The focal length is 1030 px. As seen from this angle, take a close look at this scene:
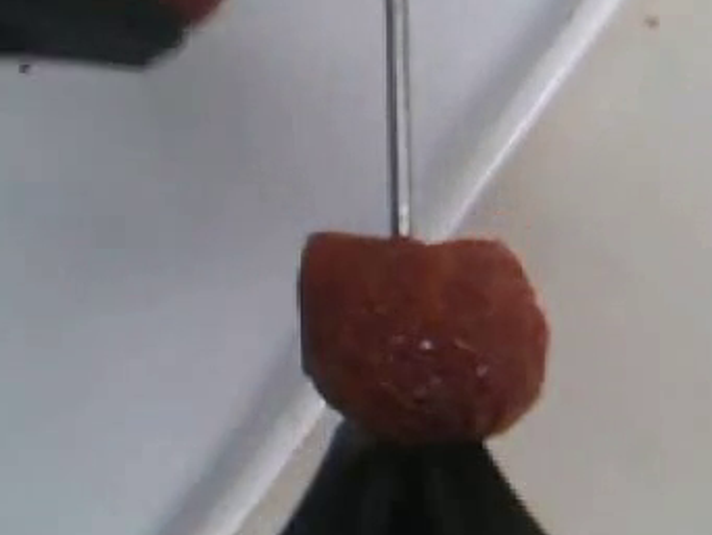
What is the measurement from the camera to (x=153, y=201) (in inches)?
10.69

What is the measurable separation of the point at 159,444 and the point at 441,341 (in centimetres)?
16.4

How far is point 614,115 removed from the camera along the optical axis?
0.207 meters

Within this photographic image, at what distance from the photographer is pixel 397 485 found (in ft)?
0.335

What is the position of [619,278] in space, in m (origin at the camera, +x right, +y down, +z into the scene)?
(0.051, 0.002, 0.198)

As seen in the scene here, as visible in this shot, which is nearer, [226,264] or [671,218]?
[671,218]

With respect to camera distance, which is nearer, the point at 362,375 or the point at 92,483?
the point at 362,375

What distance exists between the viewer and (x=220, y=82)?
0.269 m

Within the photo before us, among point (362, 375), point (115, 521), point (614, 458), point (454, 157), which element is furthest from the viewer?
point (115, 521)

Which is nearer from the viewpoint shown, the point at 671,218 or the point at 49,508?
the point at 671,218

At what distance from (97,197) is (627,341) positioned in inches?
6.09

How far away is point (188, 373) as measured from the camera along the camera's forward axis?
25.1 cm

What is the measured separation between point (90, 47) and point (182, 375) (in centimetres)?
9.1

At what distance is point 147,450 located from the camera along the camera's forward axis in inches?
9.91

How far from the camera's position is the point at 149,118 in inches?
11.05

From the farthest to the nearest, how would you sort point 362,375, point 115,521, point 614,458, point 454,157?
point 115,521 → point 454,157 → point 614,458 → point 362,375

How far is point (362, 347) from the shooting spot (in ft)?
0.331

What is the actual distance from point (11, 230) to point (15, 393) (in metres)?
0.048

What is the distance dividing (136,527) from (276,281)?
66mm

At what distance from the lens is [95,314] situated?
273 millimetres

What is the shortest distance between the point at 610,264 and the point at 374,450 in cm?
10.7

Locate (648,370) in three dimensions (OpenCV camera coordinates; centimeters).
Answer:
(5.4, 1.9, 19.1)

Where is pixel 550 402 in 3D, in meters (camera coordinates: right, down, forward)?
(0.038, 0.026, 0.200)
